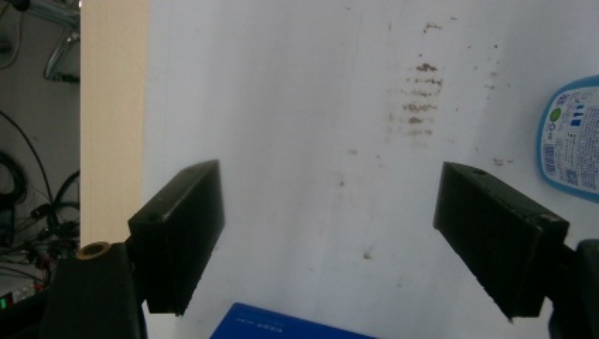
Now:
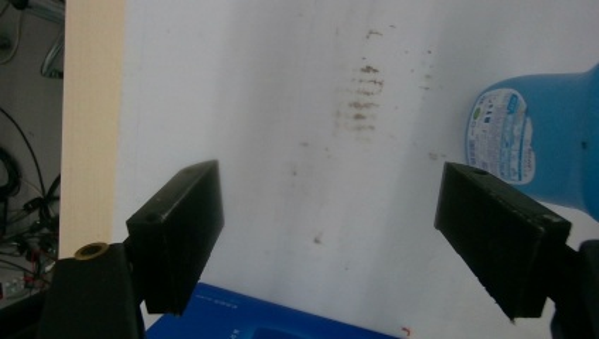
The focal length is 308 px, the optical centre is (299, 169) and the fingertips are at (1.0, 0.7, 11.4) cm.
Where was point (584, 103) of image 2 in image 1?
out of view
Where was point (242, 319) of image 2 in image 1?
out of view
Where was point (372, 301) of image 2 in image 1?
[427, 320]
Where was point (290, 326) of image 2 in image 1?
out of view
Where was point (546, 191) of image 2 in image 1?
out of view
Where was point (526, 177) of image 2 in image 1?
out of view
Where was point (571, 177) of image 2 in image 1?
out of view
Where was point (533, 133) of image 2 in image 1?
out of view
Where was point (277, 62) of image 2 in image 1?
[321, 62]
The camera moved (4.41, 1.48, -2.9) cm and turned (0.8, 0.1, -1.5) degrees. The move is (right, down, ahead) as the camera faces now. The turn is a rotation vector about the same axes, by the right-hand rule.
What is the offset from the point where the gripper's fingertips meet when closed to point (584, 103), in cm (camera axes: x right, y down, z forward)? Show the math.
Match in image 1: out of view, so can't triangulate
Depth ≈ 14.4 cm
Right of the camera = (x - centre x) × depth / focal length = (584 - 299) × 14.4 / 308 = 13.3 cm
Down from the camera = (y - centre y) × depth / focal length = (103 - 169) × 14.4 / 308 = -3.1 cm
From the fingertips = (right, down, depth) - fingertips = (13.3, -3.1, 14.4) - (1.0, 0.7, 11.4) = (12.3, -3.8, 3.0) cm
Is that point where the fingertips would close? no
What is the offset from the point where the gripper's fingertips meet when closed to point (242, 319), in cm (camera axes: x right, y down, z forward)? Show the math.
Match in image 1: out of view, so can't triangulate
Depth ≈ 30.7 cm
Right of the camera ≈ -5.8 cm
Down from the camera ≈ 15.1 cm
From the fingertips = (right, down, depth) - fingertips = (-5.8, 15.1, 30.7) - (1.0, 0.7, 11.4) = (-6.8, 14.4, 19.3) cm
Is that point where the fingertips would close? no
